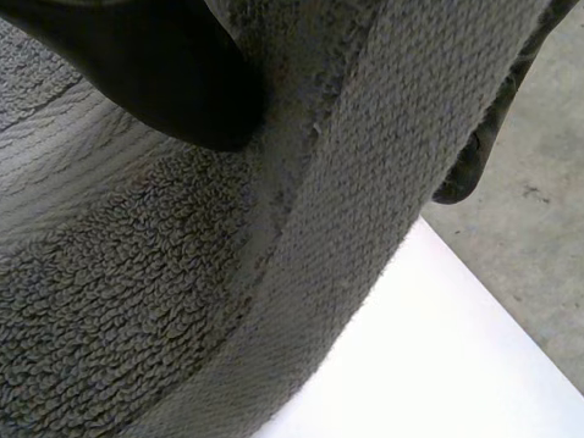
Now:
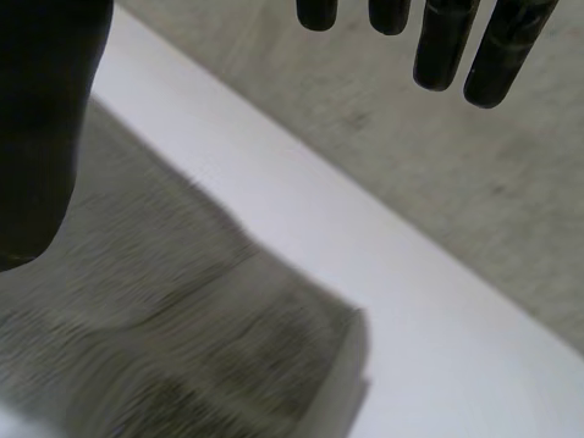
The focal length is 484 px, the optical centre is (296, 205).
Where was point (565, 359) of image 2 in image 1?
[569, 405]
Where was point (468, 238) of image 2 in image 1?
[484, 240]
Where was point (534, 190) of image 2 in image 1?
[575, 198]
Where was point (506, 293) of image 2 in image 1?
[516, 313]
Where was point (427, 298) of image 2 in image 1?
[411, 298]
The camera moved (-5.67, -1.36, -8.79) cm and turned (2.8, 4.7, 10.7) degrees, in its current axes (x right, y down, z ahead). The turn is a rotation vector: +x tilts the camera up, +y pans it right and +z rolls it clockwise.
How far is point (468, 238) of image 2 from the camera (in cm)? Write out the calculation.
In image 1: (484, 240)
Lens distortion: small
With the camera's turn undone = (484, 240) rotated by (-2.8, -4.7, -10.7) degrees = (446, 231)
Parallax in x = 446 - 468 = -22 px
Pixels from centre = 446 - 296 = 150 px
Depth = (focal length * move right - pixels from centre * move ahead) / parallax = (484 * (-5.67) - 150 * (-8.79)) / (-22) = (-2744.28 - (-1318.5)) / (-22) = -1425.78 / (-22) = 64.8 cm
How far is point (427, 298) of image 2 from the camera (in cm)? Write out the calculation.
In image 1: (411, 298)
Lens distortion: small
With the camera's turn undone = (411, 298) rotated by (-2.8, -4.7, -10.7) degrees = (388, 302)
Parallax in x = 388 - 427 = -39 px
Pixels from centre = 388 - 296 = 92 px
Depth = (focal length * move right - pixels from centre * move ahead) / parallax = (484 * (-5.67) - 92 * (-8.79)) / (-39) = (-2744.28 - (-808.68)) / (-39) = -1935.6 / (-39) = 49.6 cm
